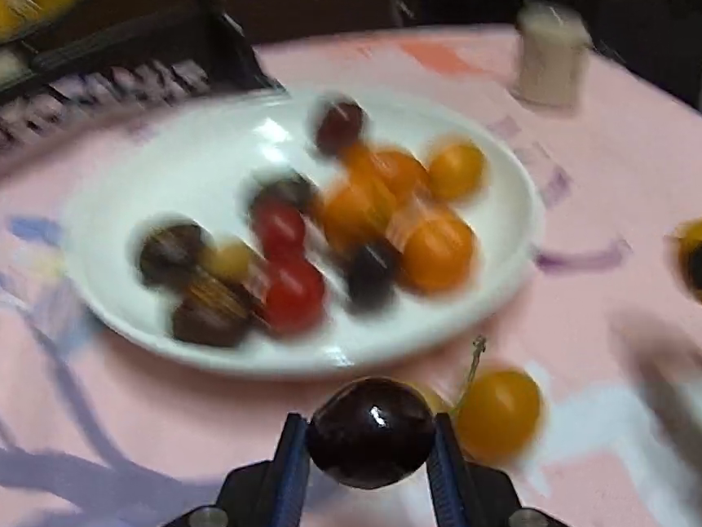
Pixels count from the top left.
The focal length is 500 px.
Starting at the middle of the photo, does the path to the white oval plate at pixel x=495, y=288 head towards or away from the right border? Towards
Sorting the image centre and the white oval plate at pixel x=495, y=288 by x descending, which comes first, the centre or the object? The object
